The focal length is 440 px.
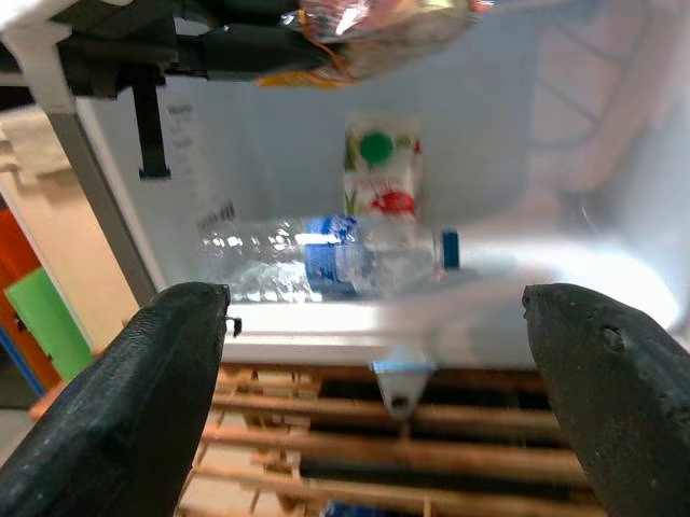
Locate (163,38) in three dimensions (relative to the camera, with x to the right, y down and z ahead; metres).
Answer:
(-0.080, -0.094, 0.191)

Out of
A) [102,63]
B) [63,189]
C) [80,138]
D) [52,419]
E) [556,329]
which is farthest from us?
[63,189]

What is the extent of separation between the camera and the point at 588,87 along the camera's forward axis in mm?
351

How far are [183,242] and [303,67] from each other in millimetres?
176

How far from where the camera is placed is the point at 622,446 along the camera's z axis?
0.218 ft

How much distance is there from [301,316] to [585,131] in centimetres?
28.5

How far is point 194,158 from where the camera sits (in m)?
0.355

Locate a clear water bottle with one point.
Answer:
(323, 259)

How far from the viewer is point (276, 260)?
33.7 cm

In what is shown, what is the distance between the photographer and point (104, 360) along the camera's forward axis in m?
0.064

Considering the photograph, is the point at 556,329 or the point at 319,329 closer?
the point at 556,329

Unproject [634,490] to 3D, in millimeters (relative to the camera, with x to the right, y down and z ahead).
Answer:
(43, 36, 65)

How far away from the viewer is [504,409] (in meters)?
0.276

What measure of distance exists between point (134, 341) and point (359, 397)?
272 millimetres

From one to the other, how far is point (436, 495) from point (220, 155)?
0.353m

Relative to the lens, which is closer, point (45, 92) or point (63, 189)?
point (45, 92)

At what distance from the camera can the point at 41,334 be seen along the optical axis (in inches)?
38.32

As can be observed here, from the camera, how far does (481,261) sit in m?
0.333
